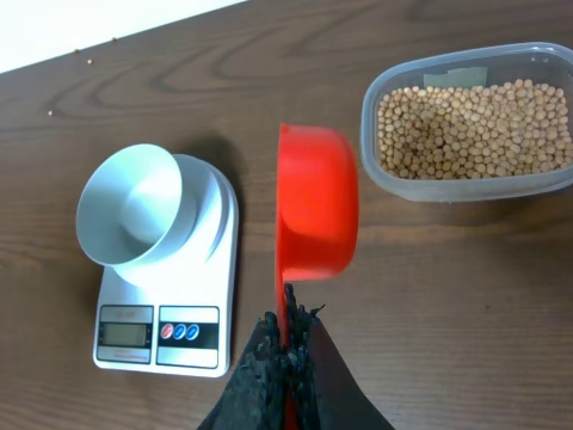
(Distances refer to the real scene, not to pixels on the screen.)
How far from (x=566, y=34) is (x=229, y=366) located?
437mm

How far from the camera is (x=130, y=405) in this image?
0.376m

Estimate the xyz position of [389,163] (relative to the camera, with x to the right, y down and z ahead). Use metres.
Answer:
(0.082, -0.041, 0.309)

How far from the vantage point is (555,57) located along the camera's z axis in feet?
0.931

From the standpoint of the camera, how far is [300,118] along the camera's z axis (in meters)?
0.422

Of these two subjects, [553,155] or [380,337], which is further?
[380,337]

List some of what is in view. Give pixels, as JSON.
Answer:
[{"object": "scoop", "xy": [316, 204]}]

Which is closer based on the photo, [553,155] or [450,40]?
[553,155]

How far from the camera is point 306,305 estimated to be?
354mm

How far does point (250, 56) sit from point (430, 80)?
240 millimetres

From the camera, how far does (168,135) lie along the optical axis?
0.477m

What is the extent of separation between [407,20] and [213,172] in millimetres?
267

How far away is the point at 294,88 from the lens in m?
0.438

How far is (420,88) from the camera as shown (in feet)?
1.086

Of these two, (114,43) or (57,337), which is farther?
(114,43)

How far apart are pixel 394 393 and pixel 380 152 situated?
192 mm

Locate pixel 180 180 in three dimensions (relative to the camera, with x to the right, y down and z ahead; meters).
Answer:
(-0.093, -0.030, 0.338)

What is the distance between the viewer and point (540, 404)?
27.6cm
